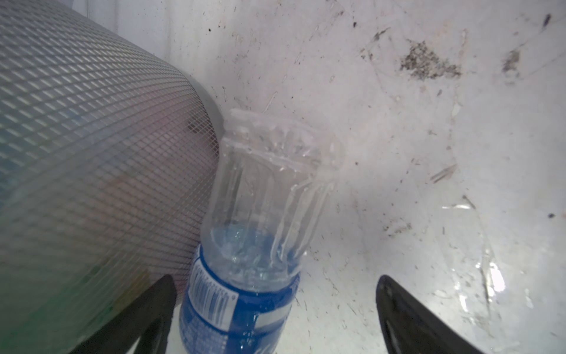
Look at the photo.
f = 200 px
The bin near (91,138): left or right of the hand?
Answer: left
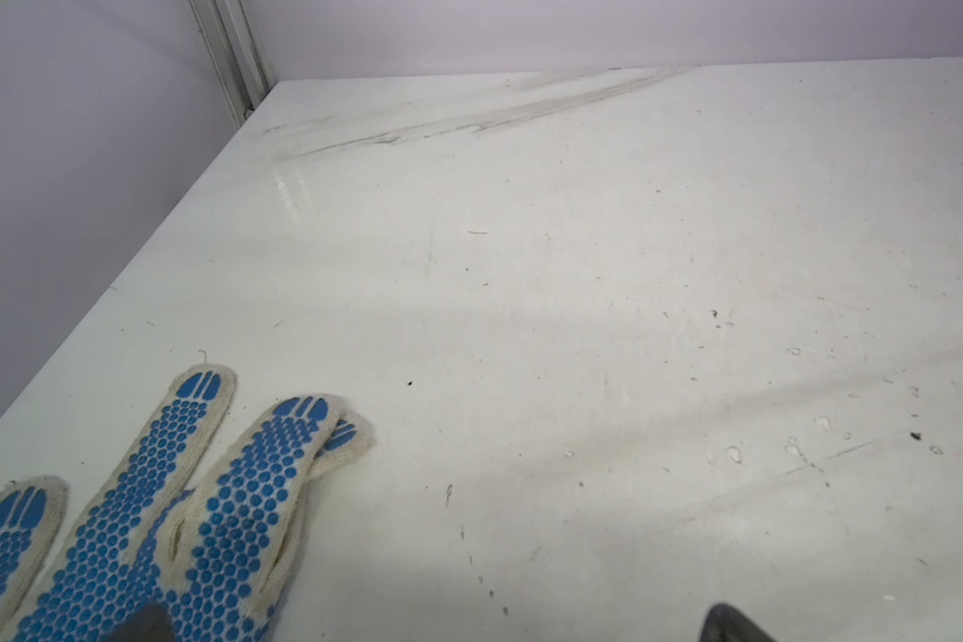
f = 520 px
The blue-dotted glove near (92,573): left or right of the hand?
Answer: left
